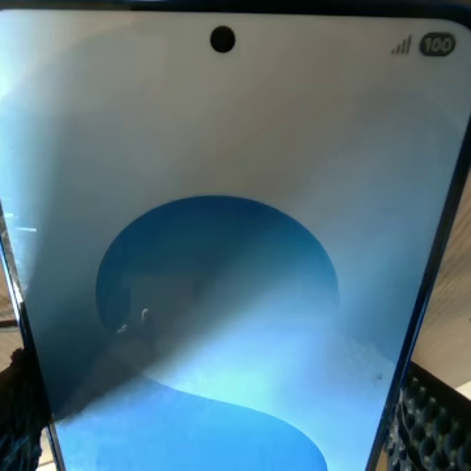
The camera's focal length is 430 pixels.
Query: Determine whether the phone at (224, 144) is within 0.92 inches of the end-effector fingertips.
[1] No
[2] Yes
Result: 1
